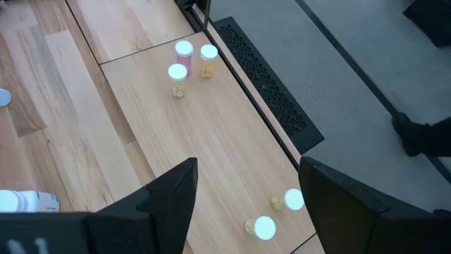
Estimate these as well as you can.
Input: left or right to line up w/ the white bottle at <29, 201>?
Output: left
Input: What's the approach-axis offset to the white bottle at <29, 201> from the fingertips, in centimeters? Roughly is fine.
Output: 13
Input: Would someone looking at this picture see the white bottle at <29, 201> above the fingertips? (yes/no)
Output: no
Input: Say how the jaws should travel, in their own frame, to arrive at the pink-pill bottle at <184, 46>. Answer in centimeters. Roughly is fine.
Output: left by 8, up by 5, forward by 27
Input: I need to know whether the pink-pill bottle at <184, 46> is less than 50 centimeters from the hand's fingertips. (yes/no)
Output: yes
